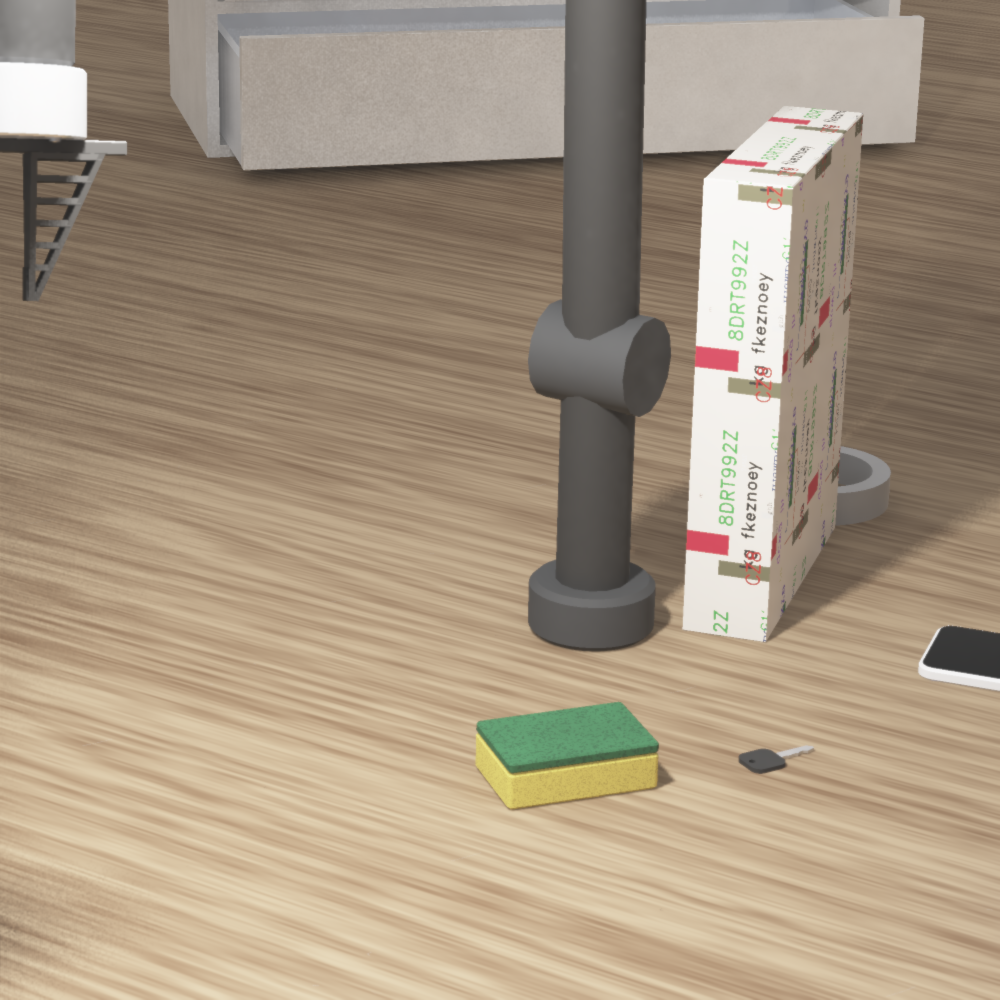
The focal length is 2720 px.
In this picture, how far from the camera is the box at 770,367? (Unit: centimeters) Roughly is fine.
approximately 164 centimeters

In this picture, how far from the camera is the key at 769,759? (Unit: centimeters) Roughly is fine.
approximately 154 centimeters

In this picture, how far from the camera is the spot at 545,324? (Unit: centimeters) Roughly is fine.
approximately 164 centimeters

